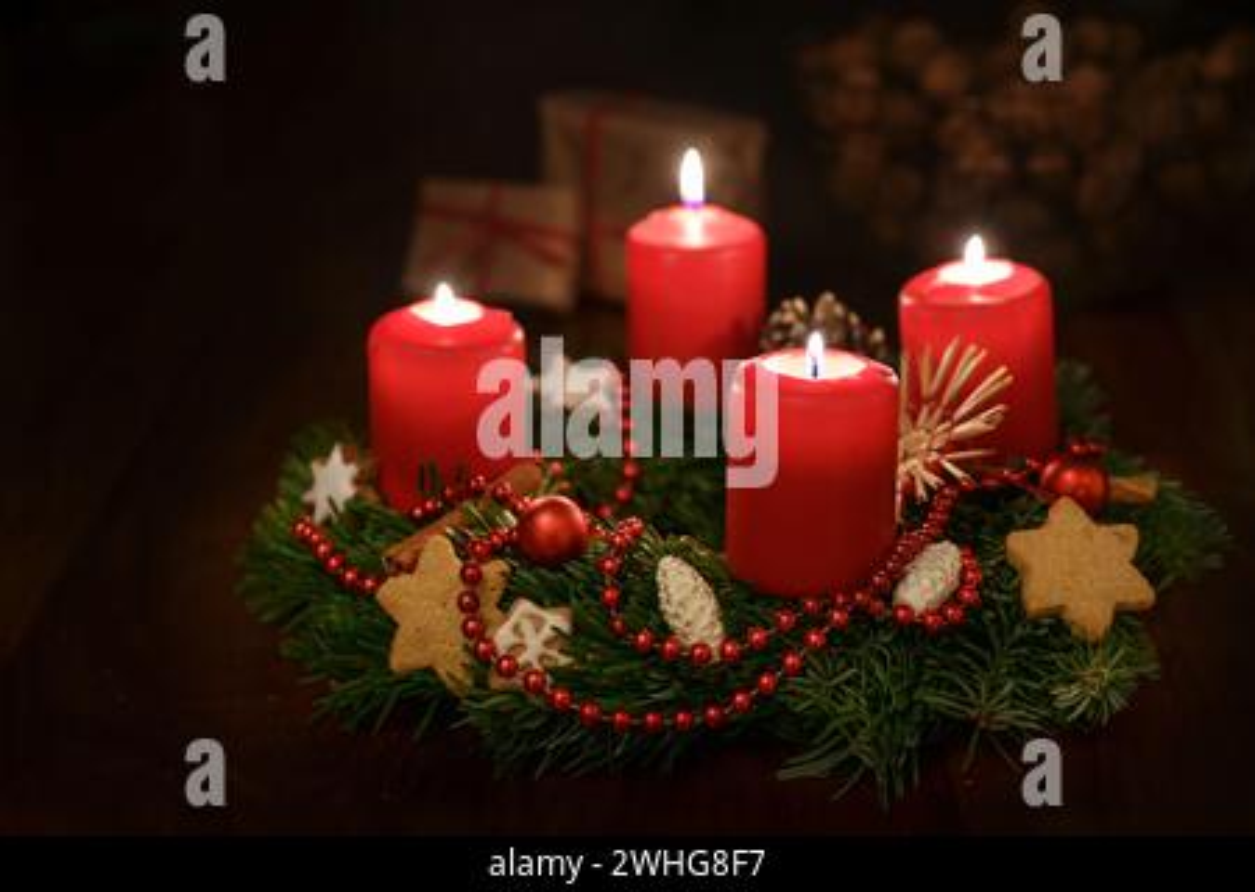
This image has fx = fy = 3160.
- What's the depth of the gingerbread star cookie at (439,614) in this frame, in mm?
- Approx. 1270 mm.
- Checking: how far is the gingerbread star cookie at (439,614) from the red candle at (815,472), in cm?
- Approx. 16.1 cm.
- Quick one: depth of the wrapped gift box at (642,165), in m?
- Approx. 1.734 m.
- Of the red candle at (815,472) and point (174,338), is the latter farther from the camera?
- Yes.
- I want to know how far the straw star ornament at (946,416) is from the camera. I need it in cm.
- Approx. 138.5 cm.
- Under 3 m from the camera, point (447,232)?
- Yes.
